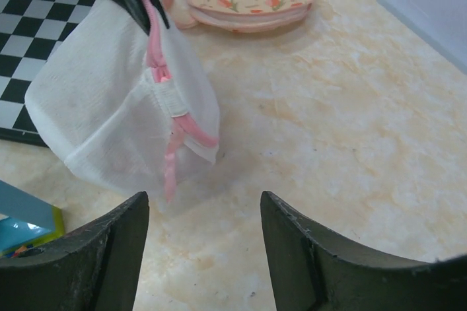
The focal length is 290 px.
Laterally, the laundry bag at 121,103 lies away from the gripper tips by 6 cm left.
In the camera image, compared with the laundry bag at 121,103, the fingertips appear lower.
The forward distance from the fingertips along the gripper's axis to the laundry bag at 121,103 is 8 cm.
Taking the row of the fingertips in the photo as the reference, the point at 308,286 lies below it.
